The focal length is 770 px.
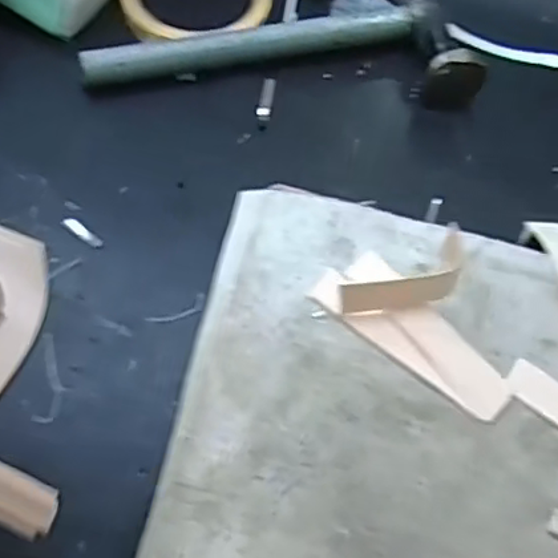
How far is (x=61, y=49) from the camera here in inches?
17.90

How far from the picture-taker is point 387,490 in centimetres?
30.8

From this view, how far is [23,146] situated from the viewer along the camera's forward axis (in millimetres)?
412

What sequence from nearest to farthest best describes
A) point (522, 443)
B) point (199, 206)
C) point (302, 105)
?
point (522, 443), point (199, 206), point (302, 105)

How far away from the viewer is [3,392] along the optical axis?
0.336m

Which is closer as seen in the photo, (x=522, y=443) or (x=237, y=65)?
(x=522, y=443)

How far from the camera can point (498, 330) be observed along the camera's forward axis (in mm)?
354

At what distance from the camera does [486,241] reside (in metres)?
0.382

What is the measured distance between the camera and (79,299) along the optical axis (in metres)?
0.367

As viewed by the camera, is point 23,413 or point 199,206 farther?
point 199,206

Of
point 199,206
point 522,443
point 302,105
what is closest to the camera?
point 522,443

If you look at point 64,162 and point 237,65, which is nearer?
point 64,162

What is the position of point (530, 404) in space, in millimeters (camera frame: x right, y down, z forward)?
(107, 53, 335)

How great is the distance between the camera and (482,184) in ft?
1.428

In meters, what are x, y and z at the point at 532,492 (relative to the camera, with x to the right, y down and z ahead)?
(0.101, 0.084, 0.316)

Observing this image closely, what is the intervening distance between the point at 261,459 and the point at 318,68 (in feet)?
0.847

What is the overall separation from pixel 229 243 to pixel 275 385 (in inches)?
2.95

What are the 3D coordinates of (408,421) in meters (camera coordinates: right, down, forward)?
(0.054, 0.059, 0.326)

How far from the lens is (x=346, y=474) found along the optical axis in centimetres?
31.0

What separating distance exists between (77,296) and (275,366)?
0.106 m

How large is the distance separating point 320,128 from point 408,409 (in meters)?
0.186

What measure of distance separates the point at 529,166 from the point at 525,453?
187 millimetres

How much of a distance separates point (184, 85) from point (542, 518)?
30.1 centimetres
